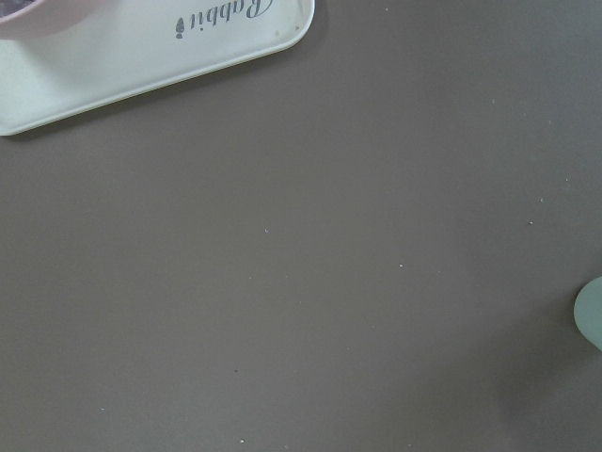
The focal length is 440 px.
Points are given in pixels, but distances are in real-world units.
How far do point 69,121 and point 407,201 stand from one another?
0.962ft

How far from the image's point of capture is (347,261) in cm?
36.1

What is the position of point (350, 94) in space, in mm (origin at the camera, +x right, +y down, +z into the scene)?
(40, -109, 355)

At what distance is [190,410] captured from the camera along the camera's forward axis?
0.38 m

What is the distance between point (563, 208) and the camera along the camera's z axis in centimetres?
34.7

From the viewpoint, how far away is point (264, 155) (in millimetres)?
362

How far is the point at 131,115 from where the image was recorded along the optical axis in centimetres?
36.9

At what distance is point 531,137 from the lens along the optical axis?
0.35 m

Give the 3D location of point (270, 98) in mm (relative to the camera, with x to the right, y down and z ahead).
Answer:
(-26, -107, 360)

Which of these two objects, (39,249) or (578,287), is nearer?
(578,287)

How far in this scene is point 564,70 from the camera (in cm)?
34.3

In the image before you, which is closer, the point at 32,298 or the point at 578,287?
the point at 578,287

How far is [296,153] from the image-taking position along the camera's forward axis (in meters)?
0.36

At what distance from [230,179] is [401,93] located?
15.5cm

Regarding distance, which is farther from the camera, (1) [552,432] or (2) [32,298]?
(2) [32,298]

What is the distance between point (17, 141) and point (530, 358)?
0.47 meters

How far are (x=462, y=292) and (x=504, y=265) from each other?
40 mm

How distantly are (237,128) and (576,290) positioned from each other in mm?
304

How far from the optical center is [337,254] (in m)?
0.36

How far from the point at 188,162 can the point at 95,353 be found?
0.18 meters

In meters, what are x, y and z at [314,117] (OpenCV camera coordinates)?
(0.011, -0.091, 0.358)
